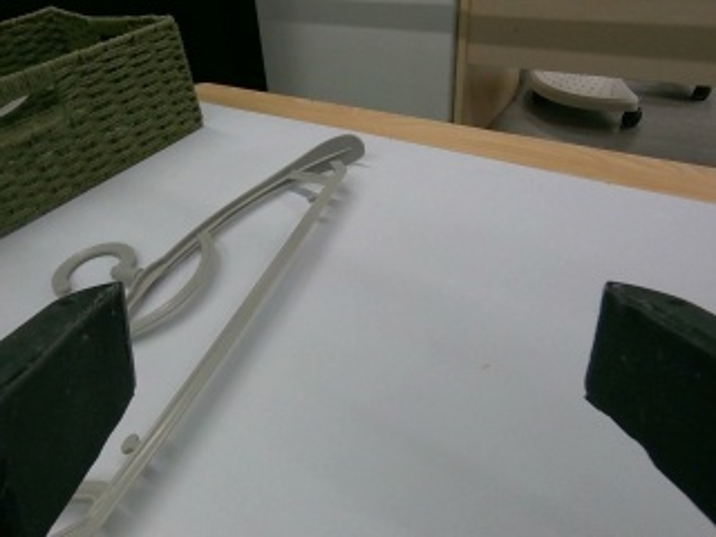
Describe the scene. A grey plastic hanger lies on a white tabletop with a wooden edge, and part of a woven container is at the upper left. Two dark gripper fingers reach in from the left and right sides. Behind the table are some pale furniture and part of a wheeled base on the floor.
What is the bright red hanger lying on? The hanger is grey, not red; it's on a white surface.
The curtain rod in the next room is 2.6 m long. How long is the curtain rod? The curtain rod is 2.6 m long.
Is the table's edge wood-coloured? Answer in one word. Yes
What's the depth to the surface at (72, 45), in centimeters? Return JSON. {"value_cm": 61.1}
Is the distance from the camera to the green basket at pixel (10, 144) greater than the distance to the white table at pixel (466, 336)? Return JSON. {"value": true}
